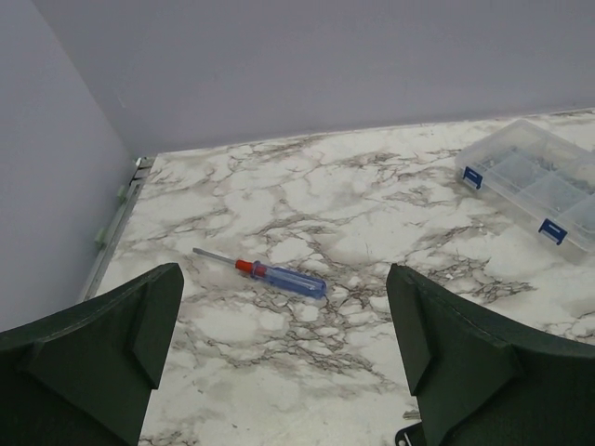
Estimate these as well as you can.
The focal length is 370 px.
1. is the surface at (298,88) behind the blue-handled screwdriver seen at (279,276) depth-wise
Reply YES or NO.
YES.
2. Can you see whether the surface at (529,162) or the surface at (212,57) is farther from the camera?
The surface at (212,57).
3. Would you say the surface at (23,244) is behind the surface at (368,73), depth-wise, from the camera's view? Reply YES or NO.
NO.
